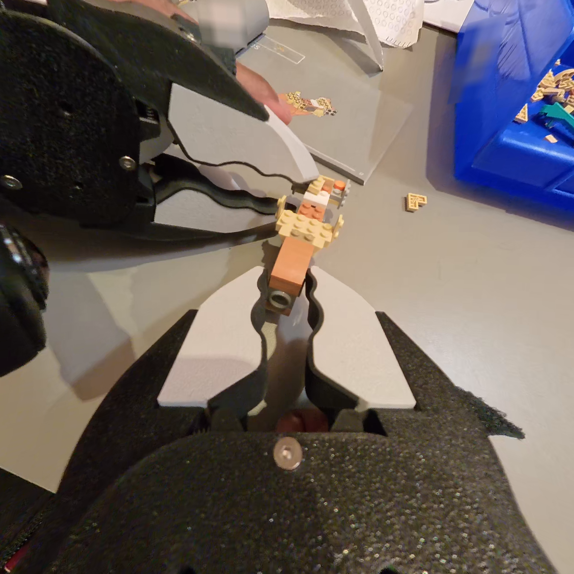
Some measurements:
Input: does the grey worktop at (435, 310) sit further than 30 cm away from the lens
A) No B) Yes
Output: A
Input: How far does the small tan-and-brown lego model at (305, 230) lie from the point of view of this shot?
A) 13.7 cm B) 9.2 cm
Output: A
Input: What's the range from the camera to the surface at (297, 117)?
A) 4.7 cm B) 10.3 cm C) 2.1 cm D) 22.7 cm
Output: D
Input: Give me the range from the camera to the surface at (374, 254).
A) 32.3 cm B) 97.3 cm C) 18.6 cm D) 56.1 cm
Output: C
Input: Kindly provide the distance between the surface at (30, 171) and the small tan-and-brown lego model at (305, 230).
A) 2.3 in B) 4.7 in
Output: B
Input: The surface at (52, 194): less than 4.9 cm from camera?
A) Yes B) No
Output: B
